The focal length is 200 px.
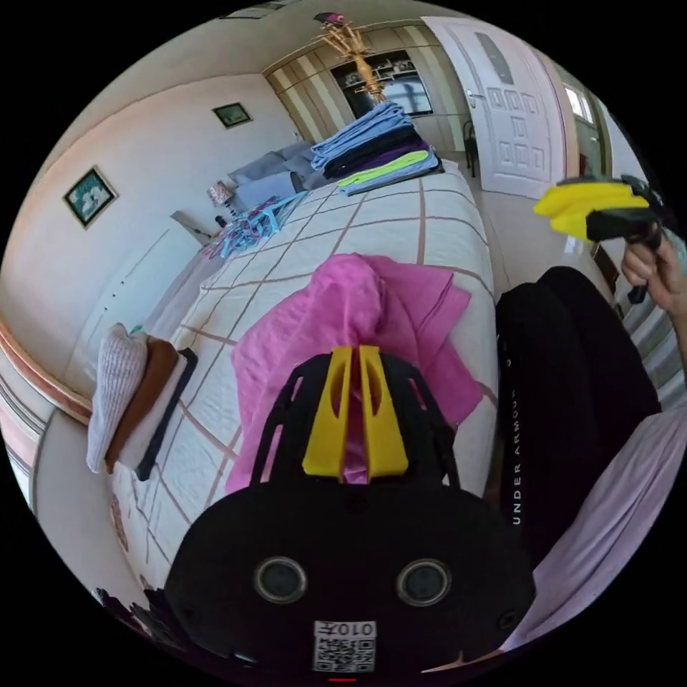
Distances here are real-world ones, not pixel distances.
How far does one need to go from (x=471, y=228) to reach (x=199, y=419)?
31.13 inches

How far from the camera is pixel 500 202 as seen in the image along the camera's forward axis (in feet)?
4.597

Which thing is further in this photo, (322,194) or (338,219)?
(322,194)

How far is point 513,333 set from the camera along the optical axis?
0.937 ft

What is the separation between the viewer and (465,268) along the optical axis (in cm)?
31.9

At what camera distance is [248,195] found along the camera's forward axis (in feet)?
6.409

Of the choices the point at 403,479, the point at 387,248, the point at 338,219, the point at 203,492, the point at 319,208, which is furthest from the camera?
the point at 319,208

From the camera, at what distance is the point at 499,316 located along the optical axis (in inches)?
12.86

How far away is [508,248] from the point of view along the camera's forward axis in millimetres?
1107

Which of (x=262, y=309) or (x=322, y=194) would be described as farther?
(x=322, y=194)

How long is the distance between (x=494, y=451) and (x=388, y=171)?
963mm

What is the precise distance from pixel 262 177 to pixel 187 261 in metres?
1.518

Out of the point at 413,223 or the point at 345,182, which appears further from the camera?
the point at 345,182

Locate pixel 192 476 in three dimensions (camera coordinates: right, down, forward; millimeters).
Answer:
(-325, 267, 297)

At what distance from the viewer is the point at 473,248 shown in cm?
34.9

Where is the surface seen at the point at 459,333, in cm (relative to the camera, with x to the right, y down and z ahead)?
(16.6, -2.5, 26.5)

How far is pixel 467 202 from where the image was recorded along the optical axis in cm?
45.3

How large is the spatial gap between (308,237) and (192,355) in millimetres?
533

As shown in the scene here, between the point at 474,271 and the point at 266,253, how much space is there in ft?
2.368

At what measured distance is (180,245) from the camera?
167.1cm

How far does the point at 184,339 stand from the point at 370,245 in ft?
2.408

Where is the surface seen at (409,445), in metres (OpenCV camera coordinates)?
(0.024, 0.035, 0.068)

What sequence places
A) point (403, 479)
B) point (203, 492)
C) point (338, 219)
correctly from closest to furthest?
point (403, 479), point (203, 492), point (338, 219)
